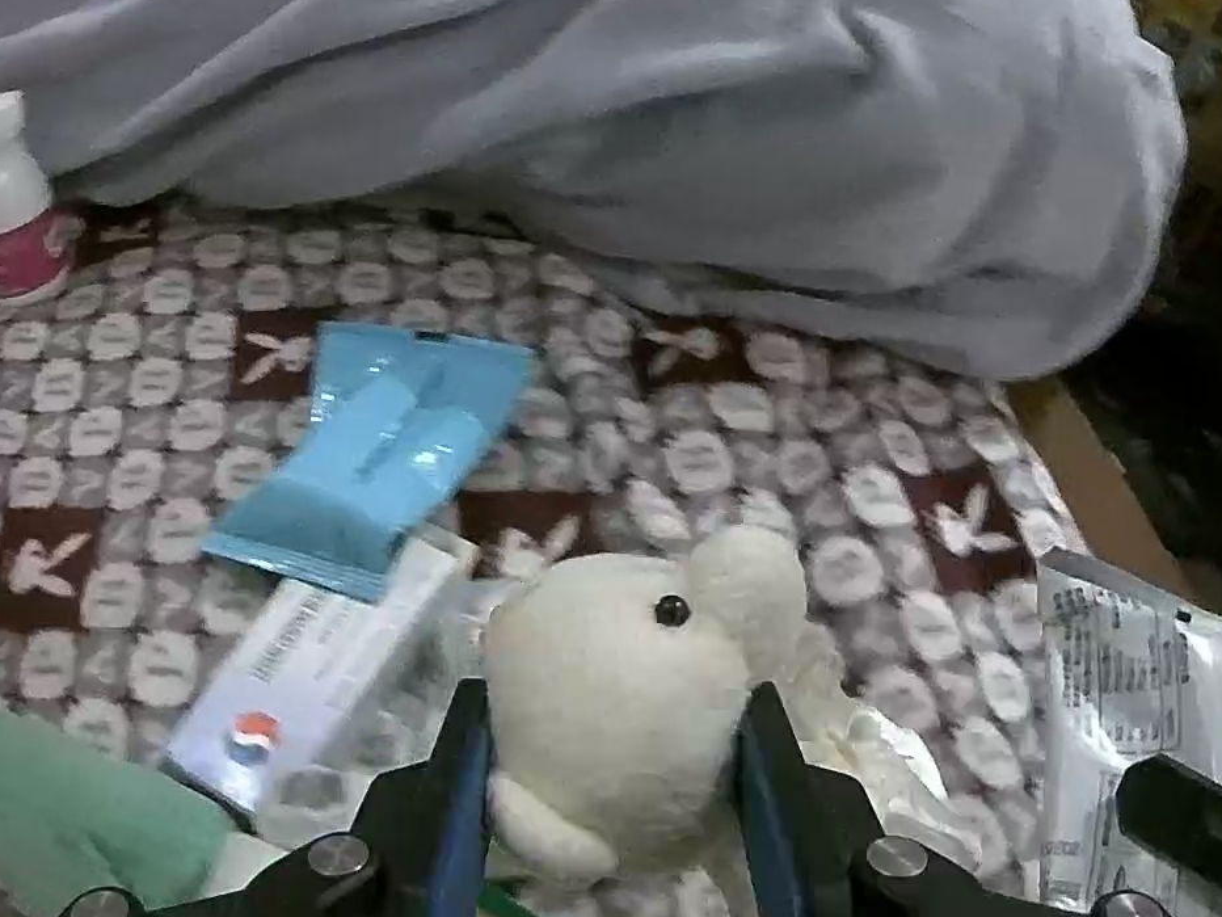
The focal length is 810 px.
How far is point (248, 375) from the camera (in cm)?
32.3
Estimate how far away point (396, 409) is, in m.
0.28
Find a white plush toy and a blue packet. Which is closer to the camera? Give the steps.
White plush toy: at (622, 667), depth ≈ 10.3 cm
Blue packet: at (411, 412), depth ≈ 28.7 cm
Depths: 10.3 < 28.7
Closer: white plush toy
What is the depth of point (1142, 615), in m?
0.17
